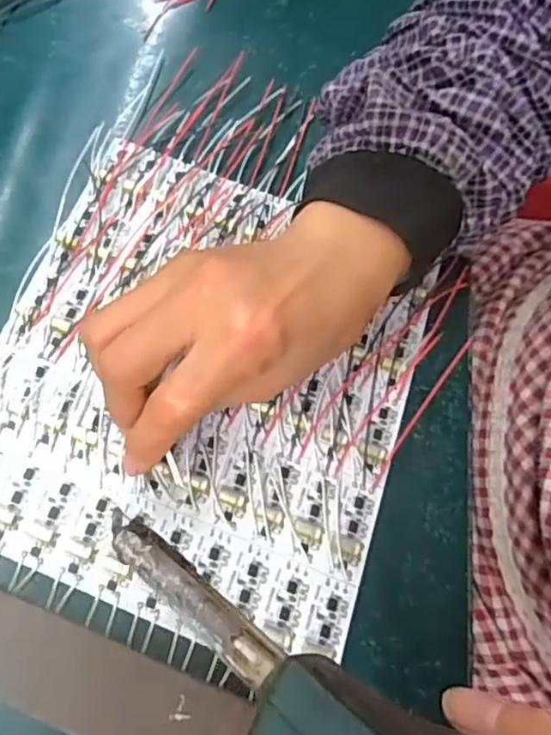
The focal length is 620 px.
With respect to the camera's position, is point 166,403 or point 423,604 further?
point 423,604

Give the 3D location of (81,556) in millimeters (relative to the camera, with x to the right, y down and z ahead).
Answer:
(-85, 80, 257)

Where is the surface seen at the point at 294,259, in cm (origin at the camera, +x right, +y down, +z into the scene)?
(0.5, -4.4, 25.3)

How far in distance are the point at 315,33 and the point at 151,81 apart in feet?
0.399

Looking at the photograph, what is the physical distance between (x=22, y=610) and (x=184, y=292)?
139 millimetres

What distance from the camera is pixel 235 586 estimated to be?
10.67 inches

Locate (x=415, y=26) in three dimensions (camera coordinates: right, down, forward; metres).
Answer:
(0.071, -0.187, 0.349)

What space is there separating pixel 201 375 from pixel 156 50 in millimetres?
266

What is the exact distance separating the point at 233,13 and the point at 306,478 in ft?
1.034

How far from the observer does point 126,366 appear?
22.9 cm

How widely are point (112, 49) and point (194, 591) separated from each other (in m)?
0.340

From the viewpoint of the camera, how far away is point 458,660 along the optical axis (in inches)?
11.29

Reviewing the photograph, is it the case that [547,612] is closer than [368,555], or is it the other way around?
[368,555]

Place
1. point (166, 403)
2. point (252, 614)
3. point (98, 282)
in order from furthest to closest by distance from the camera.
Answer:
point (98, 282), point (252, 614), point (166, 403)

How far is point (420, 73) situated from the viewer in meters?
0.327

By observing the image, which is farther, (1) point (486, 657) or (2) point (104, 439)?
(1) point (486, 657)

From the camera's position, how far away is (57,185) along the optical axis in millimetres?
334

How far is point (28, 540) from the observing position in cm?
25.5

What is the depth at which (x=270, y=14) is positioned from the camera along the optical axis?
1.372 feet

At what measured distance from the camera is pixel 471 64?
0.308 m

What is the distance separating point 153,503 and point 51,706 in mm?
88

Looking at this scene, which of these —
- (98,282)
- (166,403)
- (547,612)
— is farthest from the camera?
(547,612)

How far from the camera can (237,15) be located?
16.22 inches
